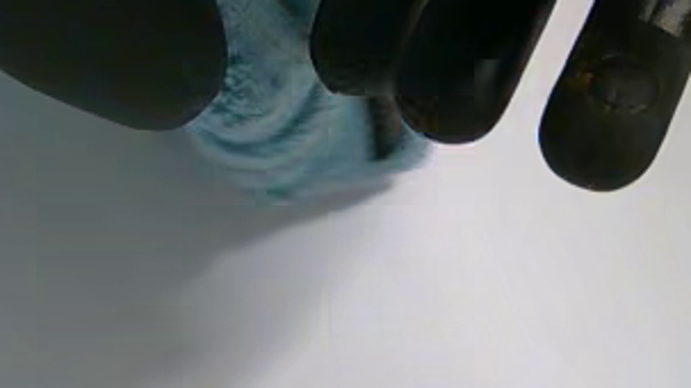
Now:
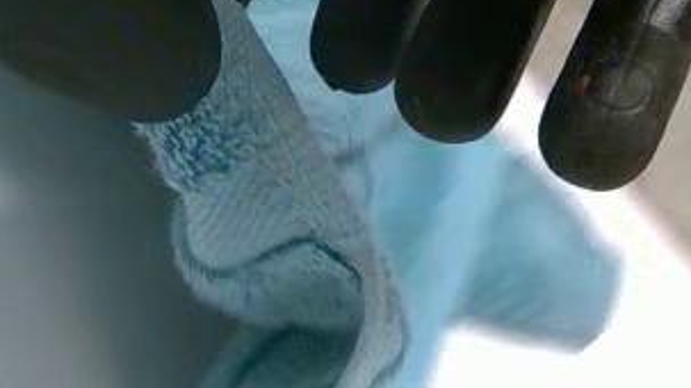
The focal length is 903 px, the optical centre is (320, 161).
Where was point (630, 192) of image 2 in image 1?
out of view
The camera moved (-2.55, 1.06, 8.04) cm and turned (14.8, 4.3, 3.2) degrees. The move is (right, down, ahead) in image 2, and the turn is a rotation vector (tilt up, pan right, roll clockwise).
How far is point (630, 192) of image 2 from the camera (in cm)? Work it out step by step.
In image 1: out of view, so can't triangulate
Estimated depth ≈ 62.8 cm
